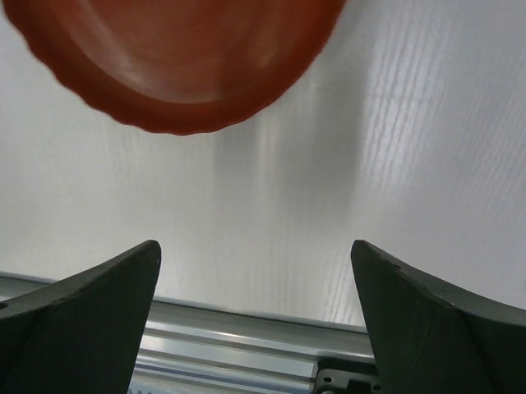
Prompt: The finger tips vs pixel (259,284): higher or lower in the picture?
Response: Higher.

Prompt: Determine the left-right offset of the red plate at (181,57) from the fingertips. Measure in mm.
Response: 40 millimetres to the left.

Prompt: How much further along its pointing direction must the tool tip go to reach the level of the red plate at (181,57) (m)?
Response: 0.087 metres.

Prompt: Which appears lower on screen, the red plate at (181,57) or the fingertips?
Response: The fingertips.

